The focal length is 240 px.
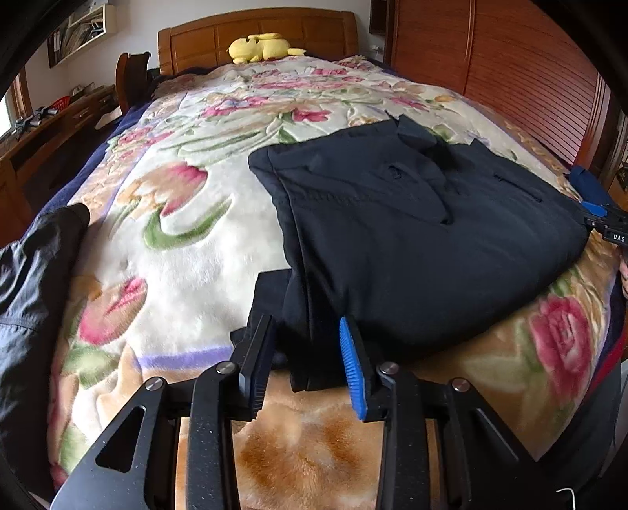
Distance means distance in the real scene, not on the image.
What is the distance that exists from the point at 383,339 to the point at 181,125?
617 mm

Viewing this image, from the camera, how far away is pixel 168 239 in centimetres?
21.3

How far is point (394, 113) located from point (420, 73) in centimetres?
96.7

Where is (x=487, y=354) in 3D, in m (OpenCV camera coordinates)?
(0.126, 0.063, 0.127)

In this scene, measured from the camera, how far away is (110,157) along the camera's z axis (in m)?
0.398

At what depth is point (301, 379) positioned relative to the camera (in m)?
0.119

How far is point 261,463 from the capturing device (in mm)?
89

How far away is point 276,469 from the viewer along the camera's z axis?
87 mm

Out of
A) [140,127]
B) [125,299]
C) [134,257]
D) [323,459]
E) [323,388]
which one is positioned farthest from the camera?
[140,127]

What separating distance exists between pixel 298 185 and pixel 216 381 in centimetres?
16.4

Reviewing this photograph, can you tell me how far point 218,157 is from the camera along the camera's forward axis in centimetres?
31.4

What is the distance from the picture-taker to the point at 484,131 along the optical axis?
467mm

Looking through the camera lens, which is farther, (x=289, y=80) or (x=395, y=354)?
(x=289, y=80)

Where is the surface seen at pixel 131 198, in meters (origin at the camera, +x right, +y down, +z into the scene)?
(-0.249, -0.093, 0.268)

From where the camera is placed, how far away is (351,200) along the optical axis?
183 millimetres

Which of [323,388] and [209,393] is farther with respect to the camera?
[323,388]

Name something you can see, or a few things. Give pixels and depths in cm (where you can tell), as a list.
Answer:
- yellow plush toy (263,47)
- bed (187,243): 20.8 cm

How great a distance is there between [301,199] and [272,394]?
13.4 cm
